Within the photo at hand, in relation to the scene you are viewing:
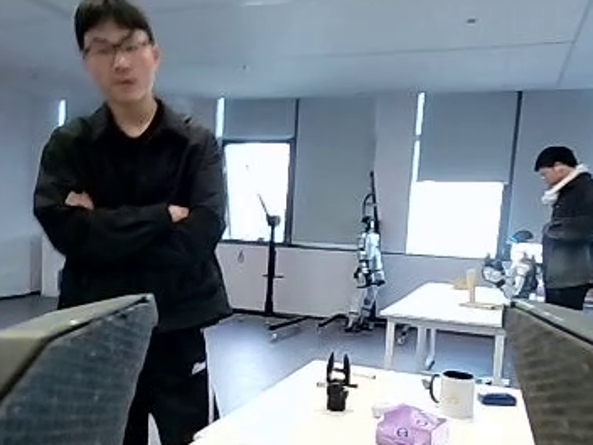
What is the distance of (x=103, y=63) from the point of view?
127.4cm

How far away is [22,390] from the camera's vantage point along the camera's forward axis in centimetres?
6.2

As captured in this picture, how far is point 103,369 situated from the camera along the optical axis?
0.080 m

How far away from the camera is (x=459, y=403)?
111.5cm

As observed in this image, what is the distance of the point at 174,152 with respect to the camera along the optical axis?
1.323 m

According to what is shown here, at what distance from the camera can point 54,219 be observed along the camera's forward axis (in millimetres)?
1247

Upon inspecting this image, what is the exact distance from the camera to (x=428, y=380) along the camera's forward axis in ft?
4.573

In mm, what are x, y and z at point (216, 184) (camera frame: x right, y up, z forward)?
(-199, 91, 1328)

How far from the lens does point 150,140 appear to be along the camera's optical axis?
4.350 feet

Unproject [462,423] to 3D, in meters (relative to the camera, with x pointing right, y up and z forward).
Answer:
(0.381, -0.462, 1.098)

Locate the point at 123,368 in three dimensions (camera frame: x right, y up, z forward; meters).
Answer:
(-0.029, -0.025, 0.087)

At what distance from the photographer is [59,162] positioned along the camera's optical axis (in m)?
1.305
